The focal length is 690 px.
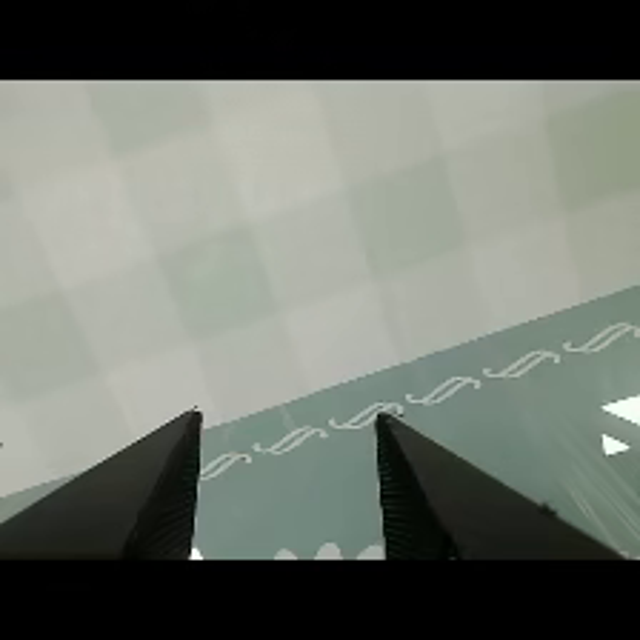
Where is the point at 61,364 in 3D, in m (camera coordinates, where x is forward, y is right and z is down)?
(0.281, -0.097, 0.014)

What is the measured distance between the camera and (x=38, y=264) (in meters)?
0.266

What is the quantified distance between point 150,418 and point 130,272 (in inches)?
2.53

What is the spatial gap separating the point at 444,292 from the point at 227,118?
109mm

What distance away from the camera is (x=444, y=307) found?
0.923 ft

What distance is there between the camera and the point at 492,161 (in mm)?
261

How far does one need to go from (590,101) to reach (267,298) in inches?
5.61

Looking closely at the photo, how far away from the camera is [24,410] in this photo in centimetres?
28.8

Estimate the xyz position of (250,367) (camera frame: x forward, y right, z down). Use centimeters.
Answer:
(28.6, -2.0, 1.5)

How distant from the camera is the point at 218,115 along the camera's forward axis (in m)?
0.250

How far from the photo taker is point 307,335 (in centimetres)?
28.3

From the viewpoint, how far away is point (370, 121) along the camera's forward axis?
0.254 metres

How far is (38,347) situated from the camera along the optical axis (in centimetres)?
27.8

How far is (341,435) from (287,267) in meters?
0.080

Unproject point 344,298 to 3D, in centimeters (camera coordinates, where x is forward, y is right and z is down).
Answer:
(27.8, 1.9, -1.3)

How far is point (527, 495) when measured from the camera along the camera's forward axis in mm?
317

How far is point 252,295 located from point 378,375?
6.4cm

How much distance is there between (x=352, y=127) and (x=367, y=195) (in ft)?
0.086
